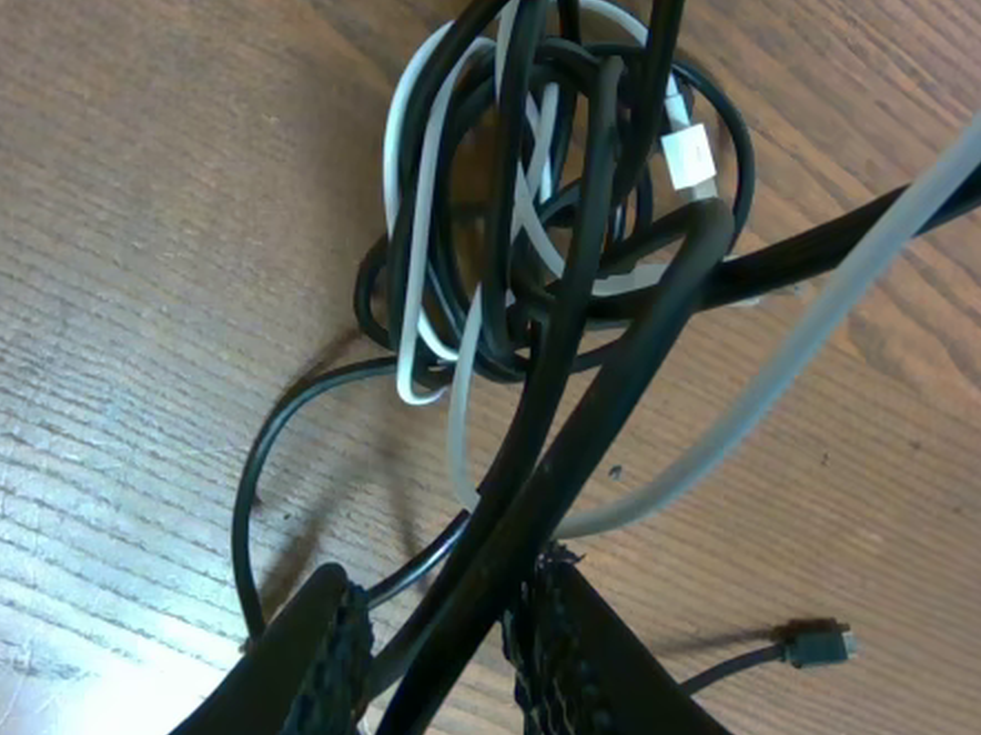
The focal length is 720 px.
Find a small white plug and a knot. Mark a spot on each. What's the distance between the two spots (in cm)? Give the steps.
Small white plug: at (691, 158), depth ≈ 20.4 cm
Knot: at (551, 194), depth ≈ 19.3 cm
Gap across the image ≈ 4.3 cm
Depth gap = 20.4 - 19.3 = 1.1 cm
Total distance = √(gap across the image² + depth gap²) = √(4.3² + 1.1²) = 4.4 cm
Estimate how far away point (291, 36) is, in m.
0.194
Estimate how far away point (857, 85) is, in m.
0.235
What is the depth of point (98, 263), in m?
0.189
